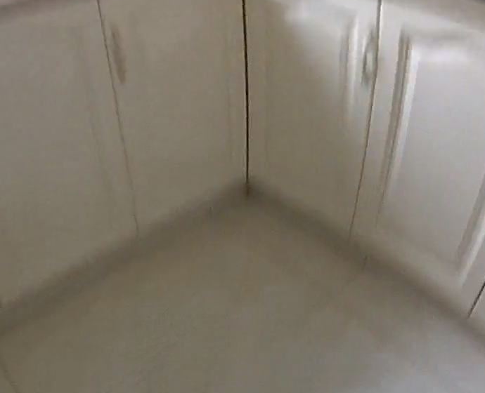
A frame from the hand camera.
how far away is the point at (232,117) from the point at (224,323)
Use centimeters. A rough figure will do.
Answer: Around 60 cm.
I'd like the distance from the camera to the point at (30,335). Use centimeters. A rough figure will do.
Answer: About 93 cm from the camera.
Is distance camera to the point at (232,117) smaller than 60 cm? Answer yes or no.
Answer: no
